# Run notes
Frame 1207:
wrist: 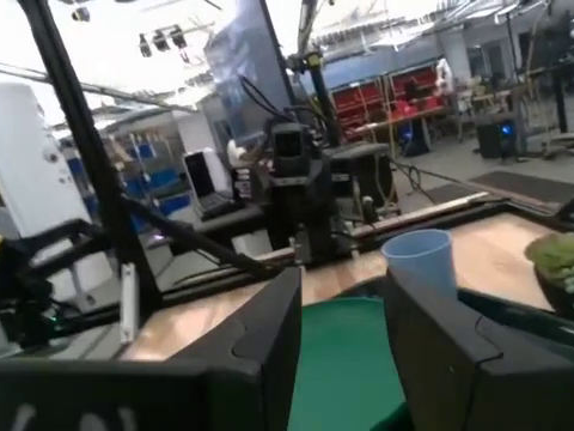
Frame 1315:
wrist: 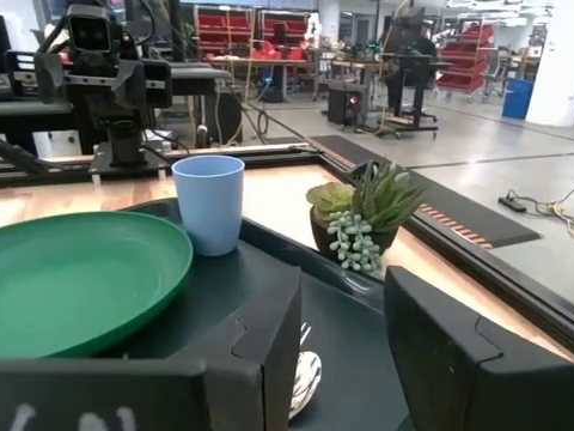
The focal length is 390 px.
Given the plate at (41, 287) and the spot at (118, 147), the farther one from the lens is the spot at (118, 147).
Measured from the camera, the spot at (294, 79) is 4.3 metres away.
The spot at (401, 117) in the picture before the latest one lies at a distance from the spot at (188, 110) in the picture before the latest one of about 2.1 metres.
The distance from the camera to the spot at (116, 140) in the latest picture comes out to 0.7 metres.
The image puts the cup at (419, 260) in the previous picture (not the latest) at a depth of 0.4 metres.
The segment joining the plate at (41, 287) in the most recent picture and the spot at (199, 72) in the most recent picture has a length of 0.8 metres.
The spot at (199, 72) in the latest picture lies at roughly 1.0 metres from the camera.
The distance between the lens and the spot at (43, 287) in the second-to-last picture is 0.8 metres.
